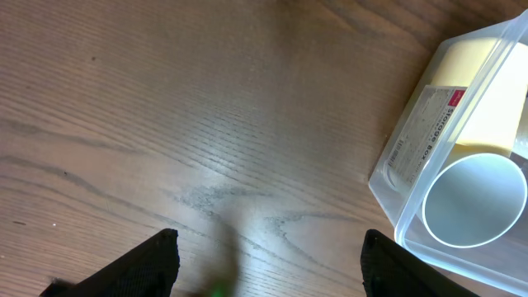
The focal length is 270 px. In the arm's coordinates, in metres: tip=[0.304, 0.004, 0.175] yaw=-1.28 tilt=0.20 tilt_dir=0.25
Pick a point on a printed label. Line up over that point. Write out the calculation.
Printed label: pixel (425, 124)
Going straight down, the gripper lands at: (263, 135)
Gap right in the picture ≈ 0.130 m
Gap up in the picture ≈ 0.023 m
Picture right, in the arm's axes = (cos(yaw), sin(yaw)) = (cos(-1.28), sin(-1.28)) = (0.287, -0.958)
Picture up, in the arm's axes = (-sin(yaw), cos(yaw)) = (0.958, 0.287)
Move = gap right × picture right + gap up × picture up = 0.130 × (0.287, -0.958) + 0.023 × (0.958, 0.287) = (0.059, -0.118) m
Target = tip + move = (0.304, 0.004) + (0.059, -0.118) = (0.363, -0.114) m
Length of the move = √(0.059² + (-0.118)²) = 0.132 m
Already lined up (within 0.02 m)? 0.132 ≥ 0.02, so no
